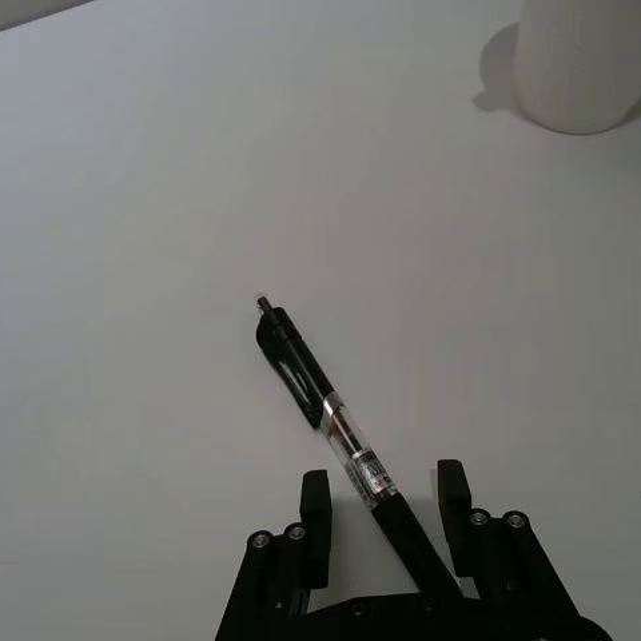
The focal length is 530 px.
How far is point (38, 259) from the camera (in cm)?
23.0
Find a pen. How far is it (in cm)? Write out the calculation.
Pixel: (285, 347)
Opposite edges: (339, 460), (366, 442)
Size in the image = √((366 - 339)² + (460 - 442)²) = 32 px
True size ≈ 1.1 cm
Depth = focal length × true size / size in the image = 530 × 1.1 / 32 = 18.2 cm
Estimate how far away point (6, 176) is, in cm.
24.9
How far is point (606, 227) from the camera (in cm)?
24.0
